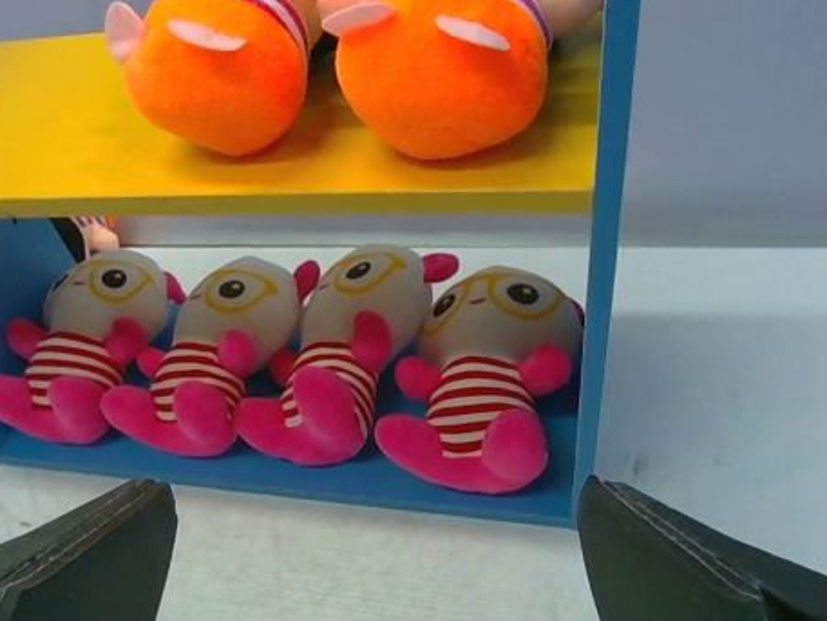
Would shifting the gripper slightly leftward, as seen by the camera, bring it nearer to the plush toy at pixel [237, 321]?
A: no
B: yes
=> B
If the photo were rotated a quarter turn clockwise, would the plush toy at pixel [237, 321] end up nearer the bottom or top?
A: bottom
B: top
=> B
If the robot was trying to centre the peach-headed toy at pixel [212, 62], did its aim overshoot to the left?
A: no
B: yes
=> A
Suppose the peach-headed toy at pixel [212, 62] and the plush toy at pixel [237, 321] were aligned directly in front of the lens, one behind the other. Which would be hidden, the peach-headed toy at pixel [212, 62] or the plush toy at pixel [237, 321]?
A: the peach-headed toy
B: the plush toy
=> B
